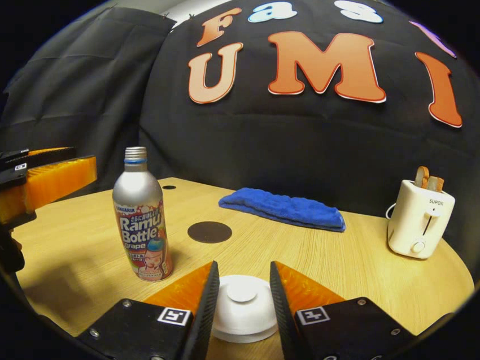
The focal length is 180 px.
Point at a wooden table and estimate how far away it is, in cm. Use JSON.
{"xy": [359, 261], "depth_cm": 25.7}
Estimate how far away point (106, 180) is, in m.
0.74
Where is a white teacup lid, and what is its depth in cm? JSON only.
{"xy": [243, 308], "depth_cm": 10.1}
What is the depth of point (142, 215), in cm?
17.4
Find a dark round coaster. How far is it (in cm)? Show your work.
Pixel: (209, 231)
Edges: (187, 232), (232, 232)
Size in pixels = 232 - 187 = 45 px
Real size ~ 9.7 cm
Depth = focal length * real size / size in pixels = 180 * 9.7 / 45 = 38.8 cm
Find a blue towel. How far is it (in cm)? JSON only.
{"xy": [282, 209], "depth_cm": 46.4}
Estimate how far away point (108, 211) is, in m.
0.42
